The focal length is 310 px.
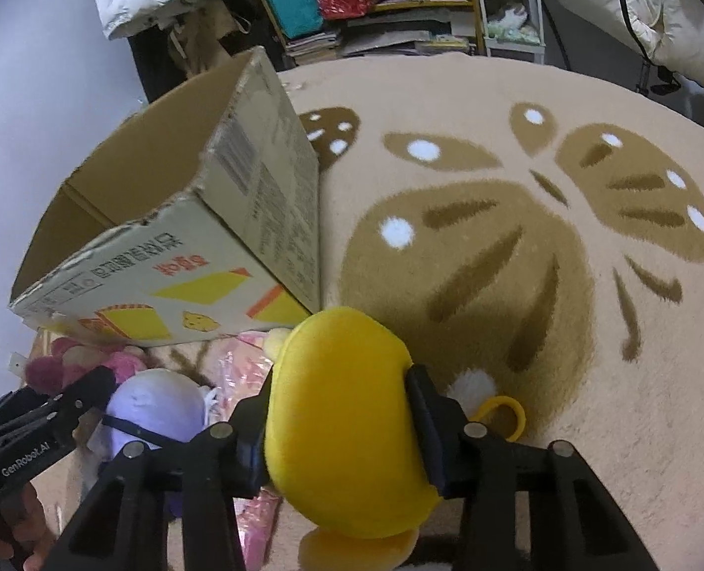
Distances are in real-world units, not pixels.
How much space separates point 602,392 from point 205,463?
6.61 inches

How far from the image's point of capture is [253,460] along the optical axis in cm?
6.6

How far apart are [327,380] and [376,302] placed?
8.4 cm

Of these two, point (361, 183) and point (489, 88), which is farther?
point (489, 88)

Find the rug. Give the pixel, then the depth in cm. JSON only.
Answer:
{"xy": [573, 312], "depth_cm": 13.2}

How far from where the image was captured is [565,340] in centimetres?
12.7

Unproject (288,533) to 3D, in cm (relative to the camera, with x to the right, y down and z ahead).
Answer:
(-3.2, 12.4, 11.4)

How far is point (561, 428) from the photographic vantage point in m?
0.11

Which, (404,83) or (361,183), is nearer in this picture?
(361,183)

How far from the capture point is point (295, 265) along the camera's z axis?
0.14 m

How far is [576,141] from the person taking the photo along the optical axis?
185 mm

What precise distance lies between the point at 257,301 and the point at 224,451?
8.2cm

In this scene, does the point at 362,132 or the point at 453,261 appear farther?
the point at 362,132

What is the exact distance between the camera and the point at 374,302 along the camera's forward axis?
0.545ft

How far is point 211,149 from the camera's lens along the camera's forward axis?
86mm

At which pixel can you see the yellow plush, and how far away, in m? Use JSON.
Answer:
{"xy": [344, 411], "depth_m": 0.082}

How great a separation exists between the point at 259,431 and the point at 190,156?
223 millimetres

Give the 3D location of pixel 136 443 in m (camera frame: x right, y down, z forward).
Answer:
(-0.060, 0.044, 0.061)

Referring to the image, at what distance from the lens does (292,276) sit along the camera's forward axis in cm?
14.1
